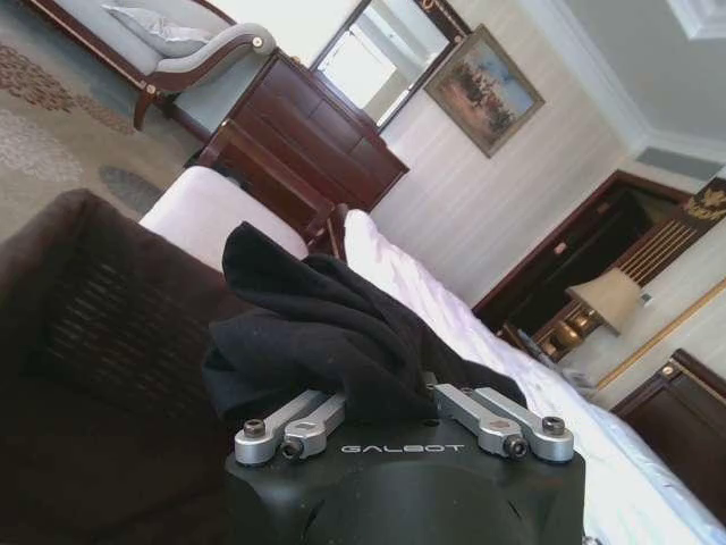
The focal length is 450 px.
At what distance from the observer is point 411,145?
3490 millimetres

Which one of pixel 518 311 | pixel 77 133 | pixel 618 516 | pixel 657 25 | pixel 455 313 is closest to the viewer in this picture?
pixel 618 516

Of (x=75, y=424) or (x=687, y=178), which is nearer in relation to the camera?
(x=75, y=424)

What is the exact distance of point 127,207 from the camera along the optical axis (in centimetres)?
176.2

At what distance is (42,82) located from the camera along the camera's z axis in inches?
79.76

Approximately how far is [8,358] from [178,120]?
311.4cm

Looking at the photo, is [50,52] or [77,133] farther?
[50,52]

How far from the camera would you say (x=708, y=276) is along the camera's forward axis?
2687 mm

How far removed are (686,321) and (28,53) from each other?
381.0cm

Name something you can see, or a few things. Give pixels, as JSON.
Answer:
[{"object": "shirt", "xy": [330, 329]}]

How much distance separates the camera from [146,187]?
201.0 centimetres

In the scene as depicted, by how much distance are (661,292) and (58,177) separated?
3296mm

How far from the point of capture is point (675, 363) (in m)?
2.484

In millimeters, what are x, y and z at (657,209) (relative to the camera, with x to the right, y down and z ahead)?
(2296, -538, 3480)

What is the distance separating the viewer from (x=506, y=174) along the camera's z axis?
3.715 meters

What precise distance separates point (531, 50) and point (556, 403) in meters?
2.750

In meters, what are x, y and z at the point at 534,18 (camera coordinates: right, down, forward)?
(1.234, -1.882, 3.217)

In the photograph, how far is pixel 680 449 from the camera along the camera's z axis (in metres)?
2.268
